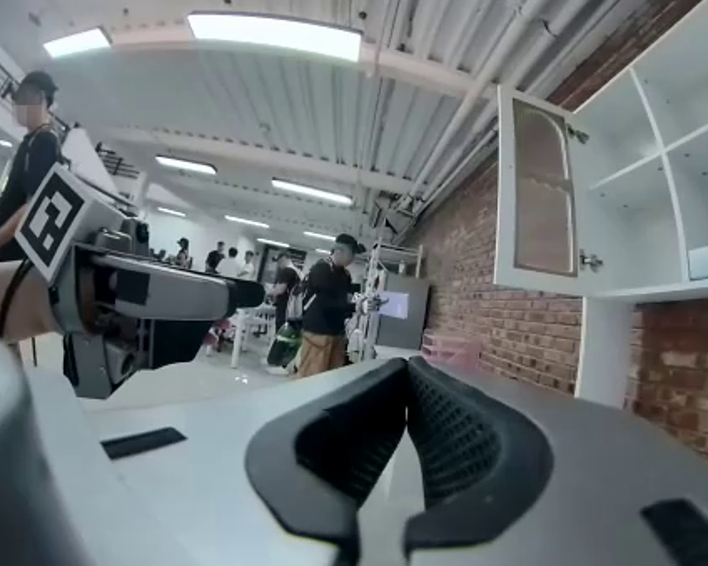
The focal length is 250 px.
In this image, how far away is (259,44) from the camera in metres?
1.277

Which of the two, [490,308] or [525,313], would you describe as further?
[490,308]

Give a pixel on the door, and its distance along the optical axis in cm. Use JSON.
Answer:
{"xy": [540, 191], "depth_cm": 55.1}

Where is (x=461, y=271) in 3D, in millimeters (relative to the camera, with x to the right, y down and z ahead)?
(1047, -90, 2322)

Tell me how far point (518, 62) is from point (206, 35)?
2.215 m

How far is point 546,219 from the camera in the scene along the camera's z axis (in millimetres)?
544

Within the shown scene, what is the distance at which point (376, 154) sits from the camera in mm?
3266

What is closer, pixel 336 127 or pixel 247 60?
pixel 247 60

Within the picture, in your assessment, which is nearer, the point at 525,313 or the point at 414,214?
the point at 525,313

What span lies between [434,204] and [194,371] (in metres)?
4.095

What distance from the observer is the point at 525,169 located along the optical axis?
0.556 meters

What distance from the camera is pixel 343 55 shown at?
1.264m

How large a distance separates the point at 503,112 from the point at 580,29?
94.7 centimetres

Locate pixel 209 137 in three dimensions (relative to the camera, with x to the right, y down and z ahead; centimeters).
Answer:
(-267.5, -239.8, 381.4)

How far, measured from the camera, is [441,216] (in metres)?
3.301

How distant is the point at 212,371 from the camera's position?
313.6 centimetres

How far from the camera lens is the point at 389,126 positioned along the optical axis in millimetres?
2528

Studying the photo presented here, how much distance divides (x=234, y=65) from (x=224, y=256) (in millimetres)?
3832
